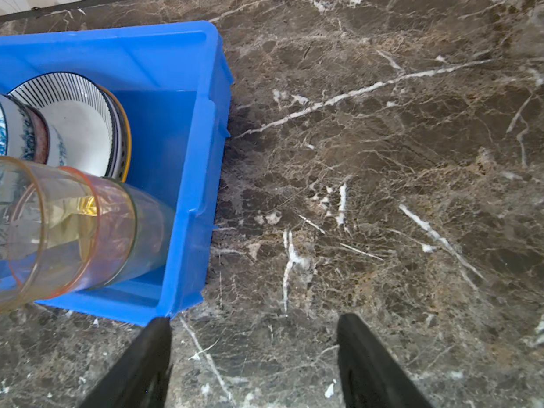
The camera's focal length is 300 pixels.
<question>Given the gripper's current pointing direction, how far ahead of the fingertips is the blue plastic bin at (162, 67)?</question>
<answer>0.279 m</answer>
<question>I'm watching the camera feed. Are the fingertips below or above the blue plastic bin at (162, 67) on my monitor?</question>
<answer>Below</answer>
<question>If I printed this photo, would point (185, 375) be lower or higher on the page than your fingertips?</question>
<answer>Lower</answer>
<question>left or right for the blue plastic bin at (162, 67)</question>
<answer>Left</answer>
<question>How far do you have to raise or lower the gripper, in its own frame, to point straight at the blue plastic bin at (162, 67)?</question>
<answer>Up 0.027 m</answer>
